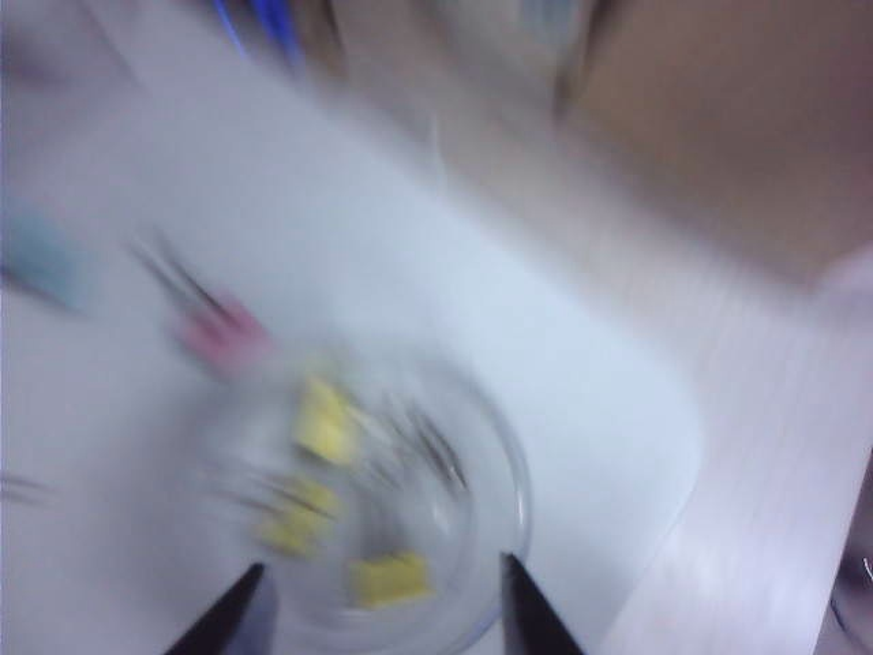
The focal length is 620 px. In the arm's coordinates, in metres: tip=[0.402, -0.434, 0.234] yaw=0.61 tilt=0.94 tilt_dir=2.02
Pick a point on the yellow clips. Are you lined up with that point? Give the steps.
Yellow clips: pixel (389, 580)
Going straight down, the gripper lands at: (325, 592)
Offset right in the picture ≈ 0.024 m
Offset up in the picture ≈ 0.004 m
Picture right, in the arm's axes = (cos(yaw), sin(yaw)) = (cos(0.61), sin(0.61)) = (0.820, 0.573)
Picture up, in the arm's axes = (-sin(yaw), cos(yaw)) = (-0.573, 0.820)
Move = offset right × picture right + offset up × picture up = 0.024 × (0.820, 0.573) + 0.004 × (-0.573, 0.820) = (0.017, 0.017) m
Target = tip + move = (0.402, -0.434) + (0.017, 0.017) = (0.419, -0.417) m
Distance to move = √(0.017² + 0.017²) = 0.024 m
Lined up (within 0.02 m)? 0.024 ≥ 0.02, so no
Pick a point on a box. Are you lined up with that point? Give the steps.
Box: pixel (478, 452)
Going straight down, the gripper lands at: (325, 592)
Offset right in the picture ≈ 0.058 m
Offset up in the picture ≈ 0.056 m
Picture right, in the arm's axes = (cos(yaw), sin(yaw)) = (cos(0.61), sin(0.61)) = (0.820, 0.573)
Picture up, in the arm's axes = (-sin(yaw), cos(yaw)) = (-0.573, 0.820)
Move = offset right × picture right + offset up × picture up = 0.058 × (0.820, 0.573) + 0.056 × (-0.573, 0.820) = (0.015, 0.079) m
Target = tip + move = (0.402, -0.434) + (0.015, 0.079) = (0.417, -0.355) m
Distance to move = √(0.015² + 0.079²) = 0.080 m
Lined up (within 0.02 m)? 0.080 ≥ 0.02, so no
